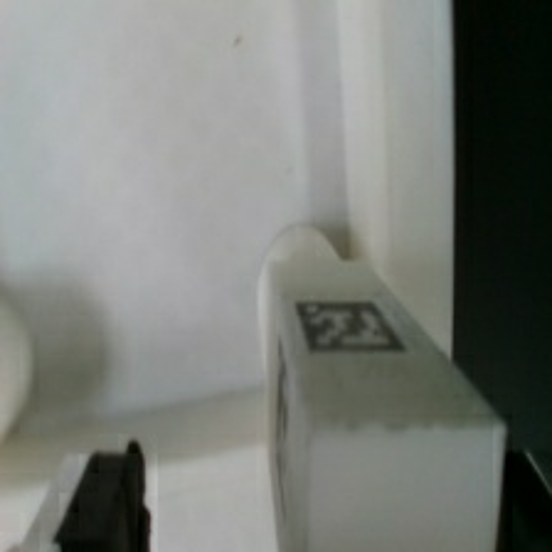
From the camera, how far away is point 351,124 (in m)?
0.137

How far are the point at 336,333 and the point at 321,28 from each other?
7.1cm

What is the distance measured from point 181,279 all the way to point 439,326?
90 millimetres

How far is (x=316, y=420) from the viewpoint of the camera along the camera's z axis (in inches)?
2.51

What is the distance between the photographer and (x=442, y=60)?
0.378ft

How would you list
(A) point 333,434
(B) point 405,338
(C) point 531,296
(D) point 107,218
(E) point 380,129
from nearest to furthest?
1. (A) point 333,434
2. (B) point 405,338
3. (E) point 380,129
4. (D) point 107,218
5. (C) point 531,296

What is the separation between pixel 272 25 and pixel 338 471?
9.7cm

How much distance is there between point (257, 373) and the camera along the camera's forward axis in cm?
14.9

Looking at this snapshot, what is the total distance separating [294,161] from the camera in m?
0.140

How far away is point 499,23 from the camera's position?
0.142 m

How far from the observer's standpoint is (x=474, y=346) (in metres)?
0.160

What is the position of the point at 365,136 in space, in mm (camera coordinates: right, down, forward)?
(27, -23, 120)

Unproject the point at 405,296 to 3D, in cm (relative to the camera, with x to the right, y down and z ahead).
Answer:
(4.0, 0.5, 12.4)

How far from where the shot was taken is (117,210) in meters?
0.136

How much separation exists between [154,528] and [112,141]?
0.242ft

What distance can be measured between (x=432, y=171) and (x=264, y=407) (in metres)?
0.072

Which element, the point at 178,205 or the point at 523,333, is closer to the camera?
the point at 178,205

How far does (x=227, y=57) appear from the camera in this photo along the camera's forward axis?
13.3cm

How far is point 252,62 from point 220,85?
0.012 m

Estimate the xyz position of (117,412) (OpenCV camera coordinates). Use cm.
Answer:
(-6.1, 3.0, 14.7)

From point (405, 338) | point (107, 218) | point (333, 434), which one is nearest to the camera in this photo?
point (333, 434)

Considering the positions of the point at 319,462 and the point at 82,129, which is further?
the point at 82,129

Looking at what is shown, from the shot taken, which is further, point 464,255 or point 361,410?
point 464,255
